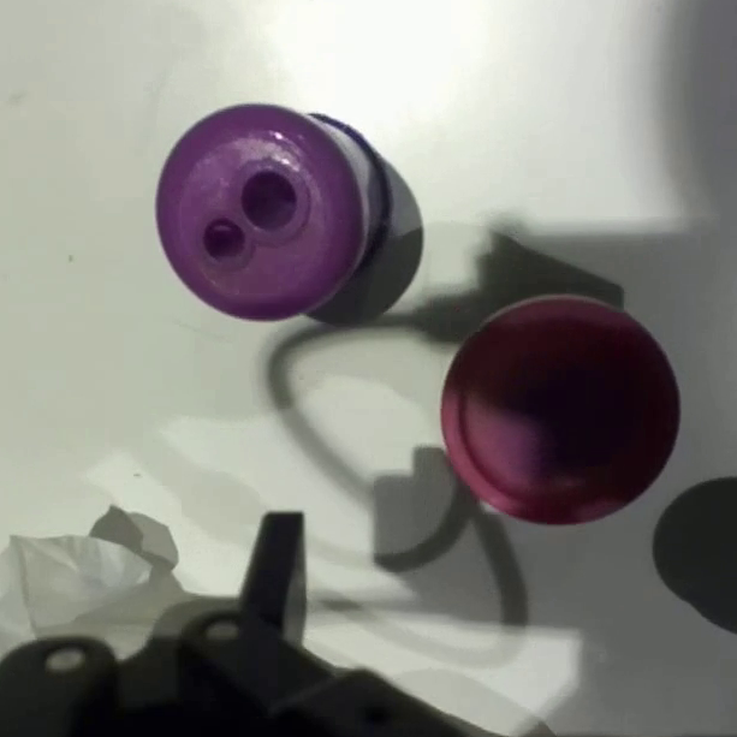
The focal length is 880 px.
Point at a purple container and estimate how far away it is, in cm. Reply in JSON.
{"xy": [274, 185], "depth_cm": 18.4}
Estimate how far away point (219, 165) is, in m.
0.181
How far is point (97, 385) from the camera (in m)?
0.264
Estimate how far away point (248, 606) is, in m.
0.124
